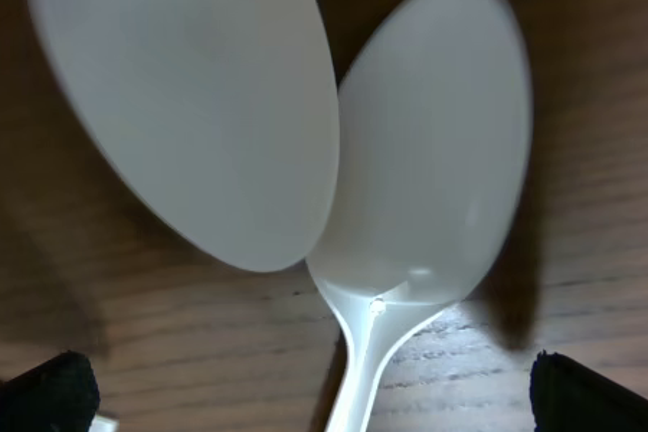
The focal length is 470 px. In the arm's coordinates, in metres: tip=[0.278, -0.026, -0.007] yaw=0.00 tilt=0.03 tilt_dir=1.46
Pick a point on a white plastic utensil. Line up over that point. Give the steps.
White plastic utensil: pixel (183, 35)
Where the gripper would land: (303, 361)
Gap right in the picture ~ -0.016 m
Gap up in the picture ~ 0.066 m
Picture right, in the arm's axes = (cos(yaw), sin(yaw)) = (cos(0.00), sin(0.00)) = (1.000, 0.000)
Picture up, in the arm's axes = (-sin(yaw), cos(yaw)) = (0.000, 1.000)
Move = gap right * picture right + gap up * picture up = -0.016 * (1.000, 0.000) + 0.066 * (0.000, 1.000) = (-0.016, 0.066) m
Goal = tip + move = (0.278, -0.026) + (-0.016, 0.066) = (0.262, 0.040) m
Length of the move = sqrt((-0.016)**2 + 0.066**2) = 0.068 m
Lined up before moving (within 0.02 m)? 0.068 >= 0.02, so no
